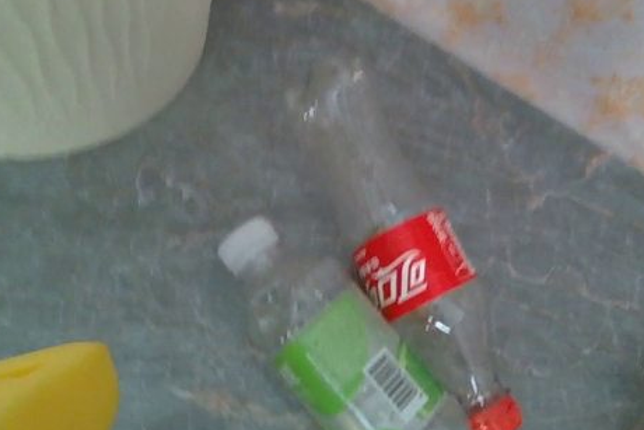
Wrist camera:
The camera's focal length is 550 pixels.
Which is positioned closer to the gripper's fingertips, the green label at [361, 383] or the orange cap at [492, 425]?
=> the green label
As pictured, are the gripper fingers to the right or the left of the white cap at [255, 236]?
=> right
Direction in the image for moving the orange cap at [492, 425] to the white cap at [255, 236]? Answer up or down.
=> up
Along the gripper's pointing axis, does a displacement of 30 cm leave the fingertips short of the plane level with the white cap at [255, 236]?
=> no
